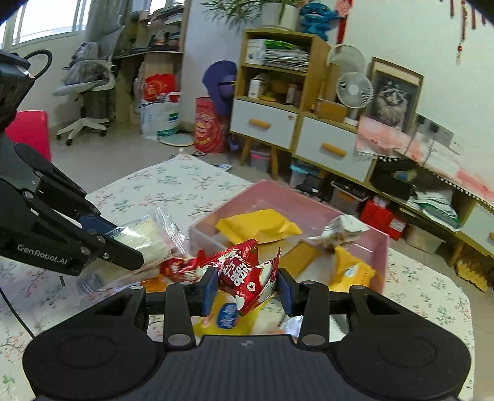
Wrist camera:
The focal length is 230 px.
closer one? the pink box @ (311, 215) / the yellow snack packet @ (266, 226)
yellow snack packet
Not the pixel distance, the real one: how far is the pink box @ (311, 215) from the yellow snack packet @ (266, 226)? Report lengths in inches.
4.8
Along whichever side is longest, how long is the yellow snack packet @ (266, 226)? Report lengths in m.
0.102
